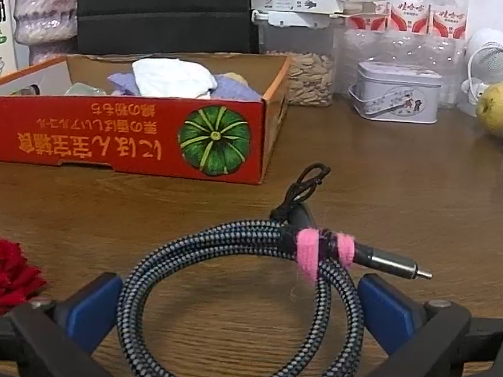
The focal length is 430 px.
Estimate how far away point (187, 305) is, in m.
0.220
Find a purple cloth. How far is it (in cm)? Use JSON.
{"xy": [228, 87], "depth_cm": 41.7}
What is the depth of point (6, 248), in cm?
20.7
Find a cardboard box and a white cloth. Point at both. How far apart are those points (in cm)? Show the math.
Cardboard box: pixel (22, 116), depth ≈ 35.9 cm
White cloth: pixel (159, 77), depth ≈ 40.4 cm
Offset in the image plane ≈ 13.1 cm
Depth offset = 40.4 - 35.9 = 4.5 cm
Distance = √(offset in the image plane² + depth offset²) = √(13.1² + 4.5²) = 13.9 cm
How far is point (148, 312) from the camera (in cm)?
21.4
